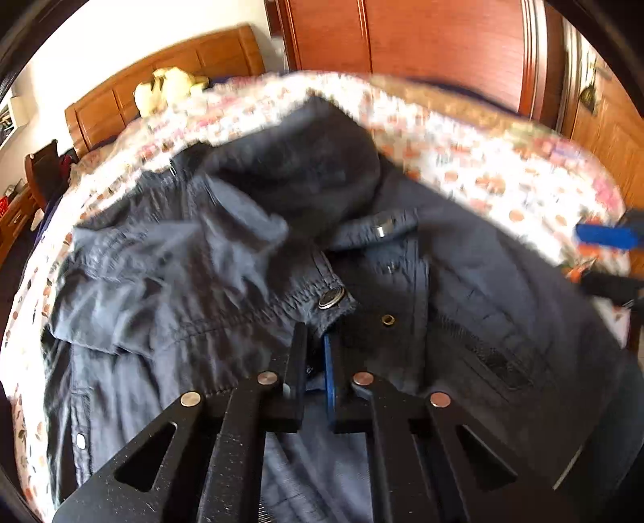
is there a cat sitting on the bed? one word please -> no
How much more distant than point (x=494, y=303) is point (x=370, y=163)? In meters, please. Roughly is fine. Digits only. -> 0.10
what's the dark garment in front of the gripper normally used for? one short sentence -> it's worn on the upper body to keep warm.
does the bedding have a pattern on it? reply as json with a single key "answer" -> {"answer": "yes"}
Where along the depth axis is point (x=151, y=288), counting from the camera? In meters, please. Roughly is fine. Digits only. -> 0.19
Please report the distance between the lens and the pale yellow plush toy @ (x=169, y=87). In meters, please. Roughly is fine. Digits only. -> 0.90
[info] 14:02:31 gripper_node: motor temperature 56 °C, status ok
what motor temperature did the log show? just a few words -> 56 °C
